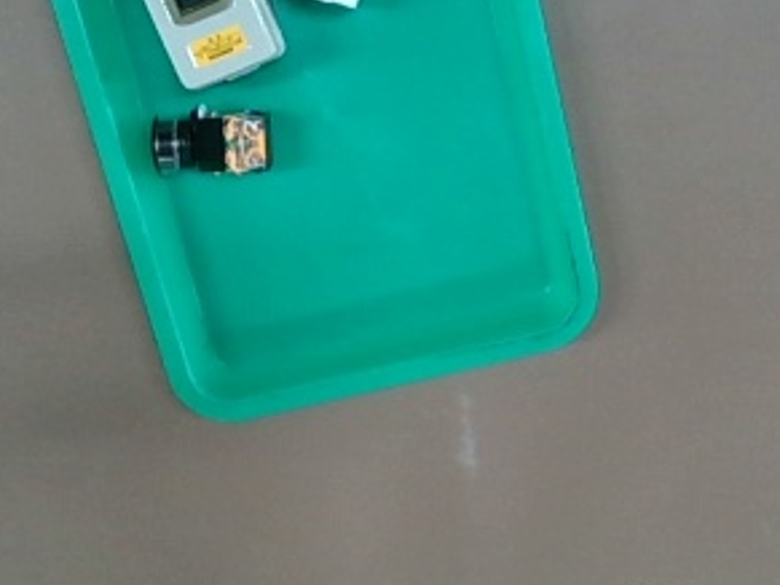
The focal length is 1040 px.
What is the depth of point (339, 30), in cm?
60.5
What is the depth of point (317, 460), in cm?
66.7
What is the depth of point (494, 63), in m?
0.608
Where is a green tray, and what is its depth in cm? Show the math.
Pixel: (408, 245)
Edges: (100, 151), (549, 48)
Apparent span = sqrt((549 - 100)**2 + (151 - 48)**2) = 461 px
Physical span ~ 26.3 cm
Depth = focal length * physical span / apparent span = 1040 * 26.3 / 461 = 59.3 cm
